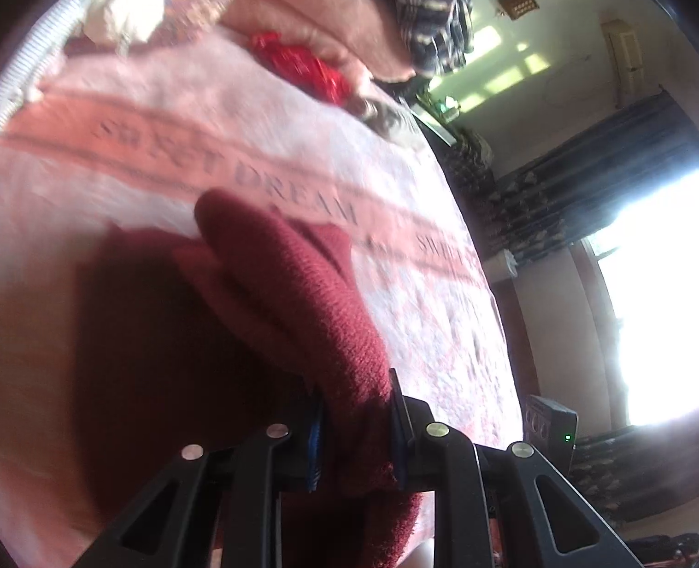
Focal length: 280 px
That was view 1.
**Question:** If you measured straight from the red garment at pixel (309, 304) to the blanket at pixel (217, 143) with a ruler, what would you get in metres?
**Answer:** 0.32 m.

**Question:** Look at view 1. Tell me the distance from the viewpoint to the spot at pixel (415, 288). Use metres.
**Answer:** 0.44 m.

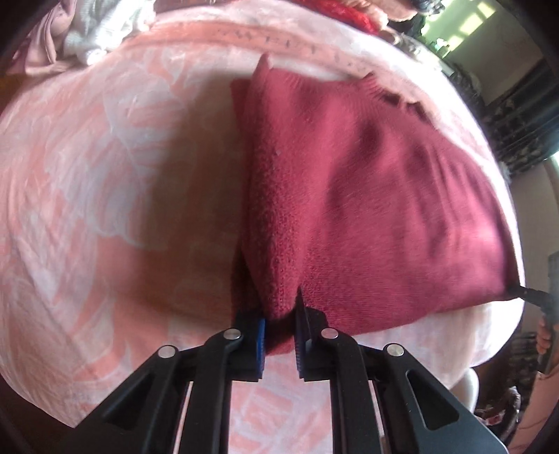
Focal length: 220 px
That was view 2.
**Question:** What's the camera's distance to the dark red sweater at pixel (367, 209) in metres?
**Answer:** 0.16 m.

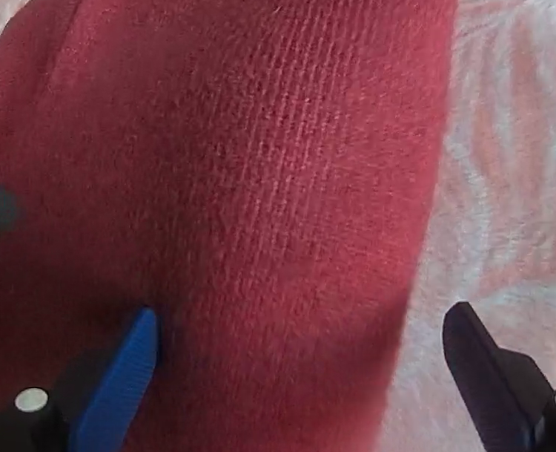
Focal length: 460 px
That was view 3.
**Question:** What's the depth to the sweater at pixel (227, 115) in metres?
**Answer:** 0.12 m.

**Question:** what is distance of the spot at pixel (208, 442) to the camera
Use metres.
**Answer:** 0.11 m.

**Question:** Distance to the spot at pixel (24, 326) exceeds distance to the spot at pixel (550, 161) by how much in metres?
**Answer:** 0.02 m.

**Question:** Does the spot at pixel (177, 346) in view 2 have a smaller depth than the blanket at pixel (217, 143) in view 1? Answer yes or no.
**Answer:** Yes.

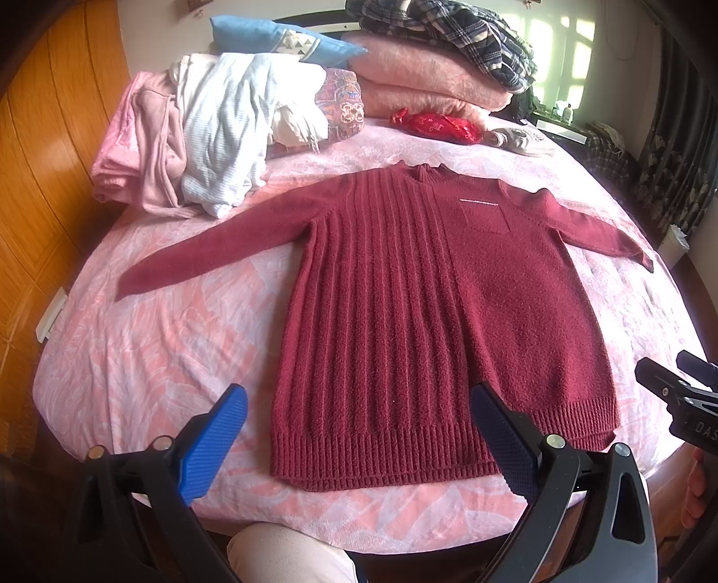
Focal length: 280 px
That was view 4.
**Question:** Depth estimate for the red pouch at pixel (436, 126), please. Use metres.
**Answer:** 0.69 m.

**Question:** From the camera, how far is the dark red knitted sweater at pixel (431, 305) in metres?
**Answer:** 0.35 m.

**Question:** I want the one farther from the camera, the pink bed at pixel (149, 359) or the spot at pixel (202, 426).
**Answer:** The pink bed at pixel (149, 359).

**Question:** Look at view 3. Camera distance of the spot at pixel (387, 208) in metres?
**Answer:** 0.12 m.

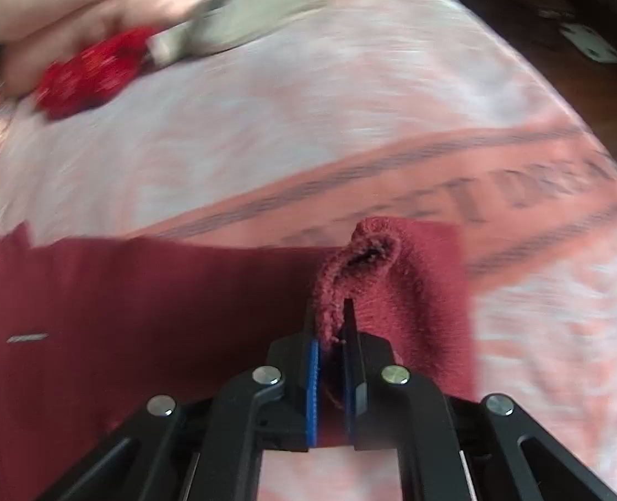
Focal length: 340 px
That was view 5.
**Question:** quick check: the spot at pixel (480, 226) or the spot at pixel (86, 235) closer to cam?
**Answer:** The spot at pixel (480, 226).

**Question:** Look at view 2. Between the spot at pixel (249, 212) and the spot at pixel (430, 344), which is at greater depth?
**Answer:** The spot at pixel (430, 344).

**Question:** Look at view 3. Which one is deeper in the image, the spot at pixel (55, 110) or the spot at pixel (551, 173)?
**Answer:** The spot at pixel (55, 110).

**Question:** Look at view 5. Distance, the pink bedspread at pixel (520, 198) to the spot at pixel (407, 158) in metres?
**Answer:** 0.10 m.

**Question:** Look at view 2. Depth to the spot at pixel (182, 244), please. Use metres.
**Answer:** 0.14 m.

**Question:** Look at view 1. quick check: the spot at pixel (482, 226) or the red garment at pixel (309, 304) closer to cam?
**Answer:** The red garment at pixel (309, 304).

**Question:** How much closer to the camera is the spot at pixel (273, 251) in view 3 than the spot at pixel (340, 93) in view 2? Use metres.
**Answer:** 0.08 m.

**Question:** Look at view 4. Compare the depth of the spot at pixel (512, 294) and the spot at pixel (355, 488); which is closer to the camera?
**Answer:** The spot at pixel (355, 488).

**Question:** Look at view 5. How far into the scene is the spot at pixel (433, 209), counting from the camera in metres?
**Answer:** 0.23 m.

